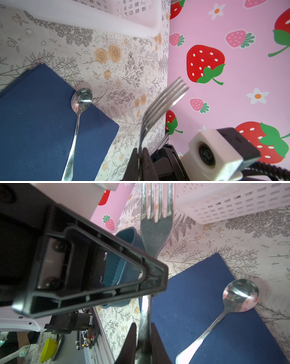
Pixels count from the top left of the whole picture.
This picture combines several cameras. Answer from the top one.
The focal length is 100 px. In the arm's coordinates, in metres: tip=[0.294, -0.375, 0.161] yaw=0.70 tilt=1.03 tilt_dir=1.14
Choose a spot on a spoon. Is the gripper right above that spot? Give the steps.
Spoon: at (79, 109)
Going straight down, the gripper lands at: (68, 122)
Offset right in the image ≈ 0.018 m
Offset up in the image ≈ 0.017 m
Image right, in the arm's axes = (cos(yaw), sin(yaw)) = (cos(0.70), sin(0.70)) = (0.765, 0.644)
Image up, in the arm's axes = (-sin(yaw), cos(yaw)) = (-0.644, 0.765)
Move = offset right * image right + offset up * image up = 0.018 * (0.765, 0.644) + 0.017 * (-0.644, 0.765) = (0.003, 0.025) m
New position = tip + move = (0.294, -0.375) + (0.003, 0.025) = (0.297, -0.350) m
Distance to move = sqrt(0.003^2 + 0.025^2) = 0.025 m
Lined up (within 0.02 m)? 0.025 >= 0.02, so no
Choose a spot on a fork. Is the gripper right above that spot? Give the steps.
Fork: at (158, 106)
Going straight down, the gripper lands at: (68, 122)
Offset right in the image ≈ 0.003 m
Offset up in the image ≈ 0.043 m
Image right, in the arm's axes = (cos(yaw), sin(yaw)) = (cos(0.70), sin(0.70)) = (0.765, 0.644)
Image up, in the arm's axes = (-sin(yaw), cos(yaw)) = (-0.644, 0.765)
Move = offset right * image right + offset up * image up = 0.003 * (0.765, 0.644) + 0.043 * (-0.644, 0.765) = (-0.025, 0.035) m
New position = tip + move = (0.294, -0.375) + (-0.025, 0.035) = (0.269, -0.340) m
Distance to move = sqrt((-0.025)^2 + 0.035^2) = 0.043 m
Lined up (within 0.02 m)? 0.043 >= 0.02, so no
